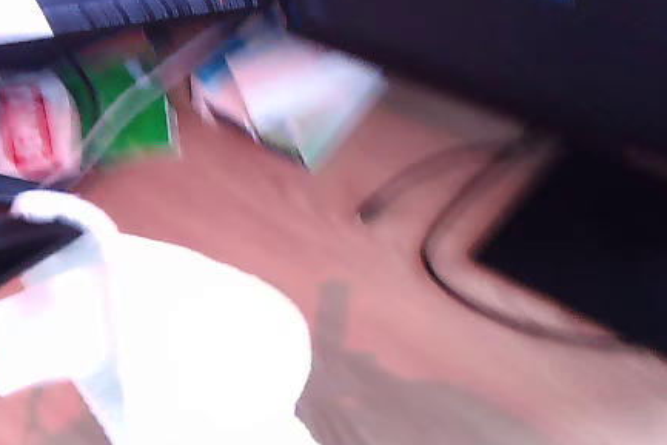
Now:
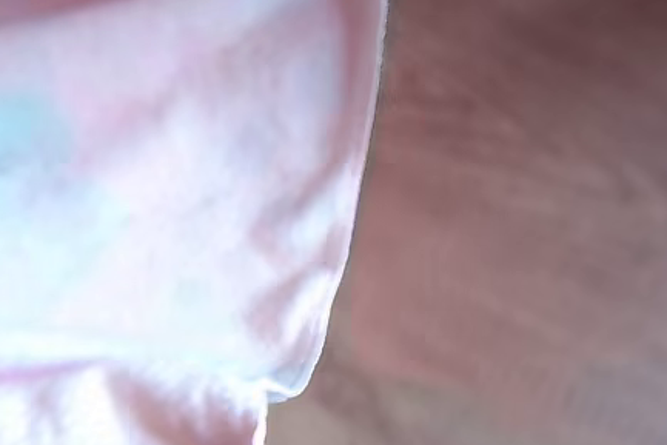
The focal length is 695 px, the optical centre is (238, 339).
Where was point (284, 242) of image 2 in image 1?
out of view
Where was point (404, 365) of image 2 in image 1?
out of view
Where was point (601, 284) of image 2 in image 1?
out of view
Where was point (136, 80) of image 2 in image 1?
out of view
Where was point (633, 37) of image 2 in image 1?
out of view
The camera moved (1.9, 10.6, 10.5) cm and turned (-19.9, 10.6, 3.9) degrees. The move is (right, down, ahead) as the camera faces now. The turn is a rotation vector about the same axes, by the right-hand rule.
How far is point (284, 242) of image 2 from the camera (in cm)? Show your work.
In image 1: out of view, so can't triangulate
Depth ≈ 32.1 cm
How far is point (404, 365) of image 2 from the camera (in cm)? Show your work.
In image 1: out of view, so can't triangulate
Depth ≈ 31.4 cm
